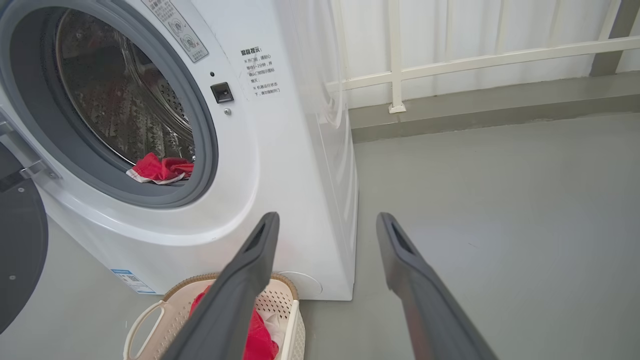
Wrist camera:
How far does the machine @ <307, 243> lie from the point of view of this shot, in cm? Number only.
40.6

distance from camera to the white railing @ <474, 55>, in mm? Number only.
939

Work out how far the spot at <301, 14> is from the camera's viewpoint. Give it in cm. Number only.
28.4

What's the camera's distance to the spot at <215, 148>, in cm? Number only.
34.4

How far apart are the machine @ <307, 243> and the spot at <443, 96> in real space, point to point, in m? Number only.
0.999

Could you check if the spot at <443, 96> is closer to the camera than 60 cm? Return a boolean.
False

